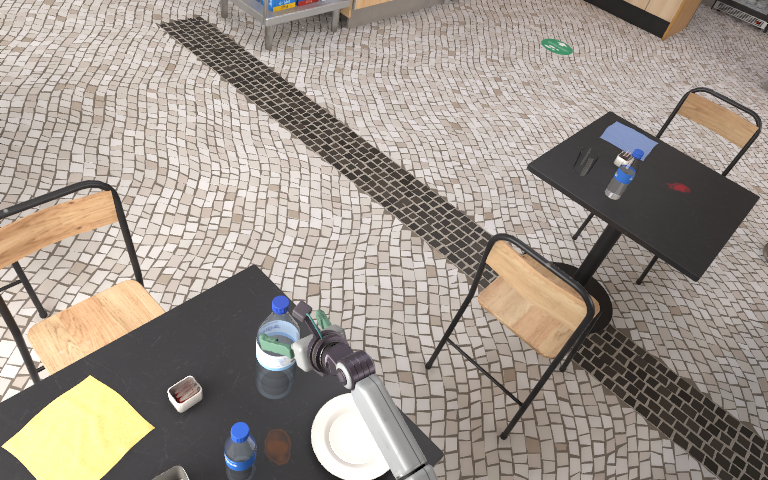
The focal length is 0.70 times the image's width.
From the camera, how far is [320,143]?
10.272 ft

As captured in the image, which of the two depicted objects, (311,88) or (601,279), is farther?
(311,88)

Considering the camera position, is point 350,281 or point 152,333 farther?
point 350,281

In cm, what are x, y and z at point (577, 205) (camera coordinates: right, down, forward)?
(112.7, -20.1, 316.0)

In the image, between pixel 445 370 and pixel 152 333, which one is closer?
pixel 152 333

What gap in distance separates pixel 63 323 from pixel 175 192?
1183 millimetres

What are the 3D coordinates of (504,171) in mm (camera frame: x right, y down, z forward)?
(725, -412, 3263)

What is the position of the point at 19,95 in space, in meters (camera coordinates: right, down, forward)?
(-1.983, -0.786, 2.951)

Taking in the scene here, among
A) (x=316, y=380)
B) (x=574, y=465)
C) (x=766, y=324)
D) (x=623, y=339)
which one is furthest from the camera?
(x=766, y=324)

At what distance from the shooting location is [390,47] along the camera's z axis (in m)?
4.11

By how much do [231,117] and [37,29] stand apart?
1463mm

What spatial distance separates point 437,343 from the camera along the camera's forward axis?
2314mm

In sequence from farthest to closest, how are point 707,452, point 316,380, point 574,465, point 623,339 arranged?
point 623,339 → point 707,452 → point 574,465 → point 316,380

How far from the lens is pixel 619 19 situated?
5.38 meters

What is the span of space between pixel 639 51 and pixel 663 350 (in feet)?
11.23

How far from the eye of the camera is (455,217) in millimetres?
2897

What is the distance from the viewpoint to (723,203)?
6.901 ft

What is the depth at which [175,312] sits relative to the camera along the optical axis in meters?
1.34

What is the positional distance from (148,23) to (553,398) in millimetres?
3478

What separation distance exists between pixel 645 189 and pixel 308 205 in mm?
1544

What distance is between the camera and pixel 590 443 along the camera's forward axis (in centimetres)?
211.7

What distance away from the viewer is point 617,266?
2.86 m

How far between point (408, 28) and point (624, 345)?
303.9cm
